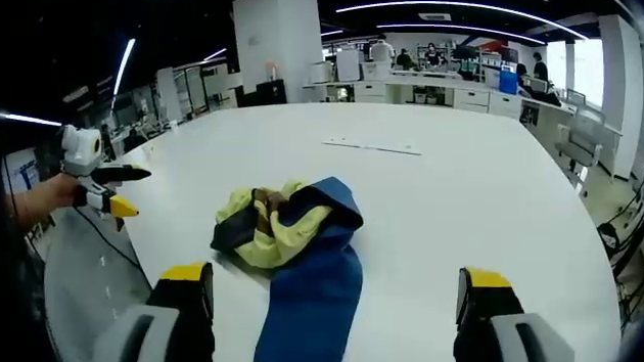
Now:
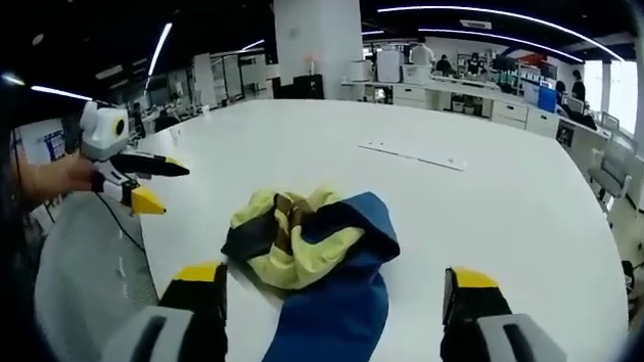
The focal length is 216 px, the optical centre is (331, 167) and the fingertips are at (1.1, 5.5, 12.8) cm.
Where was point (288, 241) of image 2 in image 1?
[268, 225]
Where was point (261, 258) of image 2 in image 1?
[246, 245]
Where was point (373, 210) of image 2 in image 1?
[337, 190]
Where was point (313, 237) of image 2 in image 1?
[288, 221]
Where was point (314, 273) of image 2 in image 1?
[293, 247]
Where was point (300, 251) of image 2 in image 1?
[279, 232]
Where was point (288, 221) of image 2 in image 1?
[266, 209]
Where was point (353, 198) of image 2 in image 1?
[319, 182]
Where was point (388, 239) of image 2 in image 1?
[352, 212]
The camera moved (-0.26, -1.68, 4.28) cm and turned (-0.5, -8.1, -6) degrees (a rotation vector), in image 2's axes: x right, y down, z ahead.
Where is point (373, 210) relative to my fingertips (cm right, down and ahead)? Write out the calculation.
Same point in image 1: (337, 190)
Lens distortion: too large to triangulate
Depth by eye ≈ 22.4 cm
Right of the camera ≈ 4.5 cm
Down from the camera ≈ 4.6 cm
Offset = (right, down, depth) − fingertips = (4.5, 4.6, 22.4) − (1.1, 5.5, 12.8) = (3.4, -0.9, 9.6) cm
If I closed now, would that point be between the fingertips? no
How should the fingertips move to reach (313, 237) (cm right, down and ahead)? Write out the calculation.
Same point in image 1: (288, 221)
Lens distortion: too large to triangulate
Depth by eye ≈ 22.7 cm
Right of the camera ≈ -2.0 cm
Down from the camera ≈ 7.7 cm
Offset = (right, down, depth) − fingertips = (-2.0, 7.7, 22.7) − (1.1, 5.5, 12.8) = (-3.1, 2.2, 9.9) cm
If I closed now, would that point be between the fingertips? no
